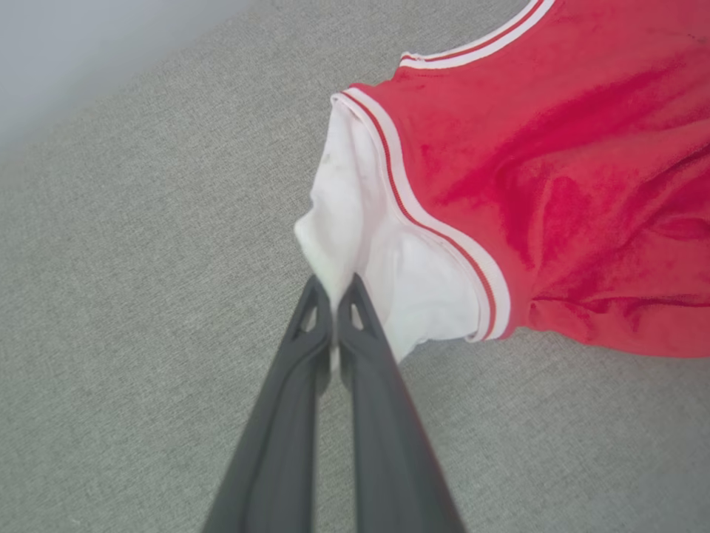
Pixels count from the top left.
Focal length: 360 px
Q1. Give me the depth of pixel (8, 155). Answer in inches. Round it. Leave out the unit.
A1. 11

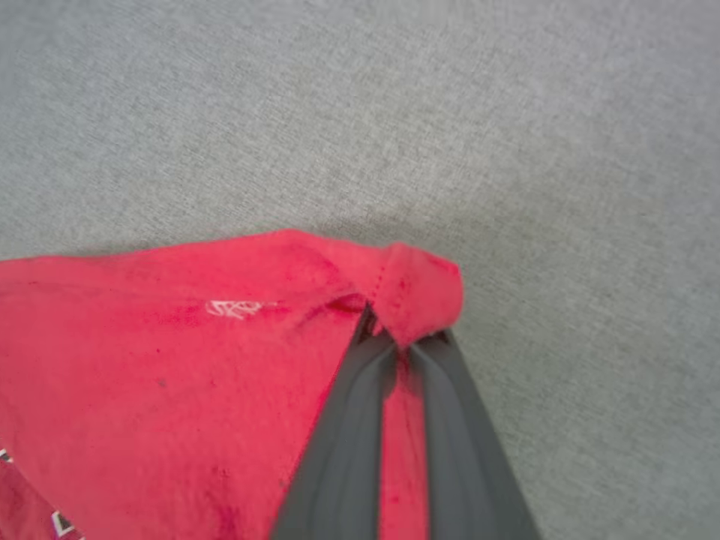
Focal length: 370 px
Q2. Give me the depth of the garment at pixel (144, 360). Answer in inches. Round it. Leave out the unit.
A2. 6

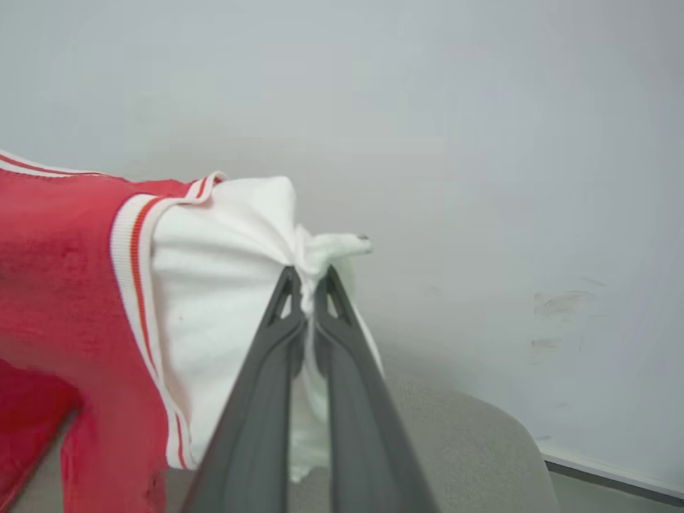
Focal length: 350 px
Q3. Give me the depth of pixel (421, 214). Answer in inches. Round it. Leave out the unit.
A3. 22

